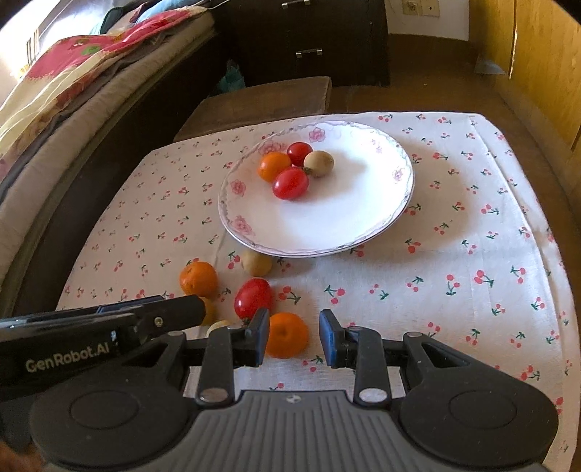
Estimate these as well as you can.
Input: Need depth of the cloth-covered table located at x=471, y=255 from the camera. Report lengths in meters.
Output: ~0.193 m
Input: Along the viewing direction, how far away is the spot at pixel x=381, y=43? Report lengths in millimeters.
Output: ~670 mm
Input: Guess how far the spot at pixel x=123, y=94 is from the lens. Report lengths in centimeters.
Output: ~40.2 cm
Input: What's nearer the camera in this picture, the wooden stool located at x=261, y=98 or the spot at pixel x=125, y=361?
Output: the spot at pixel x=125, y=361
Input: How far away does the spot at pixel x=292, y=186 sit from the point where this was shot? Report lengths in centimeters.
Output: ~25.3 cm
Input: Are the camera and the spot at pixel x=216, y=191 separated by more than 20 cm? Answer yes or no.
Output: yes
